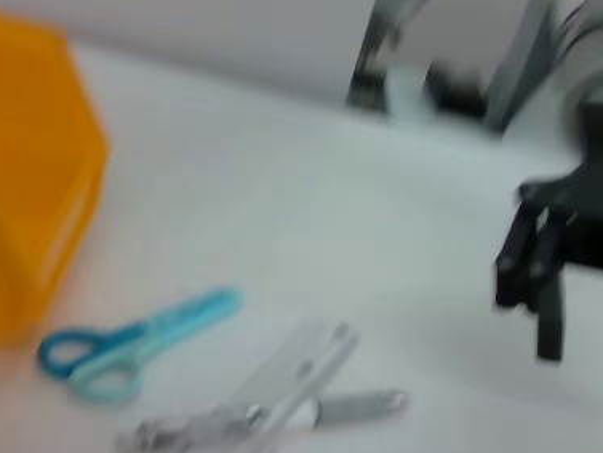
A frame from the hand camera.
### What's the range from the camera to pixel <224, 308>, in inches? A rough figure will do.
20

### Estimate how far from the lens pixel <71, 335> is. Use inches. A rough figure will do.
18

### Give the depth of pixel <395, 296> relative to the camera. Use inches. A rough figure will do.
22

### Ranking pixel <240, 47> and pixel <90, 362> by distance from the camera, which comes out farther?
pixel <240, 47>

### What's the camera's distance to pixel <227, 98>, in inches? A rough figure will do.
29

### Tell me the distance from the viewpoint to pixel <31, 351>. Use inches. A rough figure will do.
18

